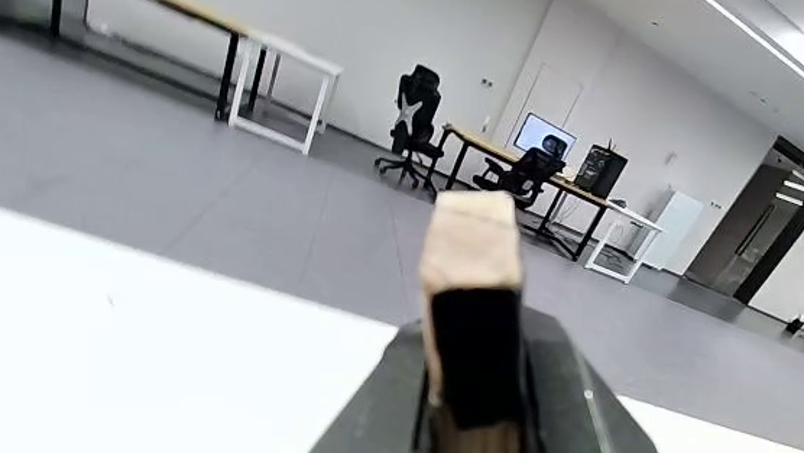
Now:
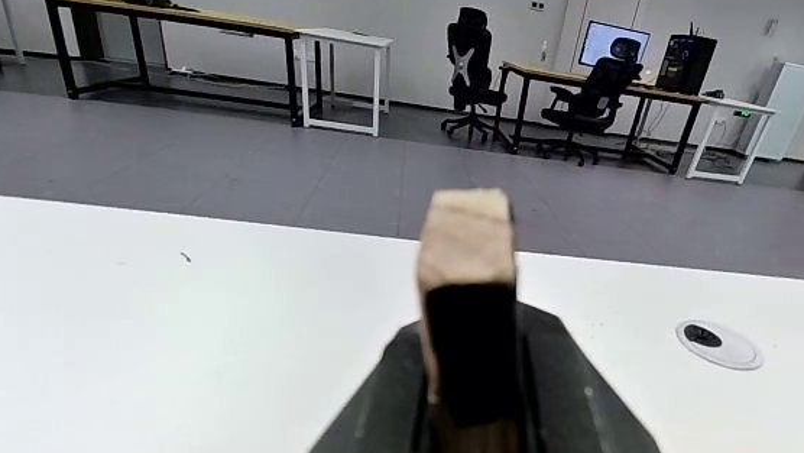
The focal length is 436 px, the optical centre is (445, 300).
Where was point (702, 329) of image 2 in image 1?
out of view
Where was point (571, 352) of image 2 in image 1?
on the gripper
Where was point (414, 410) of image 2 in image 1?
on the gripper
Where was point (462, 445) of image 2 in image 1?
on the gripper
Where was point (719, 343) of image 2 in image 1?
out of view
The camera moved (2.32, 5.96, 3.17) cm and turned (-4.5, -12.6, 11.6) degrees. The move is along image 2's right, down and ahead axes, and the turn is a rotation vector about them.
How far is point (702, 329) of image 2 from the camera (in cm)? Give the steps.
Same point in image 1: out of view, so can't triangulate
Depth ~ 32.3 cm
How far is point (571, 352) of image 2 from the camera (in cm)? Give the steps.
Same point in image 1: it moves with the camera, so can't triangulate
Depth ~ 7.3 cm
